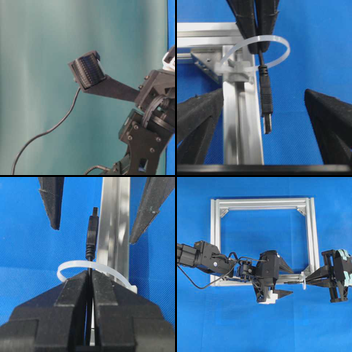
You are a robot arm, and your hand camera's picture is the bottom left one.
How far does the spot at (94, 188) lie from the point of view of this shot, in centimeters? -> 28.8 centimeters
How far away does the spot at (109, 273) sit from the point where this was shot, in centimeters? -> 15.7 centimeters
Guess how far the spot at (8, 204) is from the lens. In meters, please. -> 0.286 meters
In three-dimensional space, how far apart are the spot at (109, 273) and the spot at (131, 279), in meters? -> 0.079 meters
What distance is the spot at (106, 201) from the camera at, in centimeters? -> 23.7 centimeters
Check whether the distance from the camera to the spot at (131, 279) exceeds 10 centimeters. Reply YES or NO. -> YES
